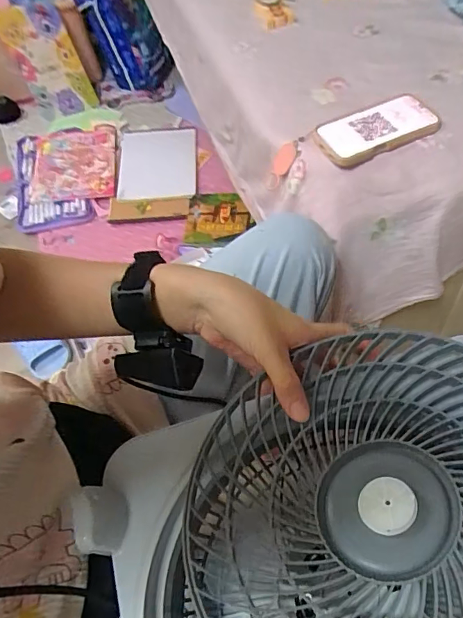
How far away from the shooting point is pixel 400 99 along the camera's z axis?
2.061 ft

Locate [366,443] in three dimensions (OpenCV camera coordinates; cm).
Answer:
(9.8, 9.9, 28.8)

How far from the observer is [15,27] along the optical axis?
60.07 inches

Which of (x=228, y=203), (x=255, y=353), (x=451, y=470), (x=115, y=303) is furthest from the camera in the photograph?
(x=228, y=203)

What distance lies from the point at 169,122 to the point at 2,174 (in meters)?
0.504

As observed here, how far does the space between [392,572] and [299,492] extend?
80 mm

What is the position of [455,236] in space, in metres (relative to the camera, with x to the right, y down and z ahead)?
(0.327, -0.097, 0.618)

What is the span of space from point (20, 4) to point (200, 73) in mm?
912

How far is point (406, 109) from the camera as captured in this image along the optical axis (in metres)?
0.621

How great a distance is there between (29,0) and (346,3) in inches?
42.95

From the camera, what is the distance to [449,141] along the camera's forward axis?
23.34 inches

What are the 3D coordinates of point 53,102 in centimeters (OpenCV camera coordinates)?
(-48.5, -55.6, 159.4)

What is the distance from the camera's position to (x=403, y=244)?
620mm

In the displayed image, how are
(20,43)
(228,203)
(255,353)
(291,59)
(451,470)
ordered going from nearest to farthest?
(451,470)
(255,353)
(291,59)
(228,203)
(20,43)

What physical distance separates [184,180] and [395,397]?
4.415ft

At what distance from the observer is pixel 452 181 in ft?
1.893

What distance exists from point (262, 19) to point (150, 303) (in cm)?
63.4

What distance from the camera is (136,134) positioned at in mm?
1552

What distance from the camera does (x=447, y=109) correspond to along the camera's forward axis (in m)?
0.626

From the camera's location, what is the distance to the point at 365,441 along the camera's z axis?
0.950 feet

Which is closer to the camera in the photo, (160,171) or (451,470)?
(451,470)

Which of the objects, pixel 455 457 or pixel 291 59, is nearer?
pixel 455 457
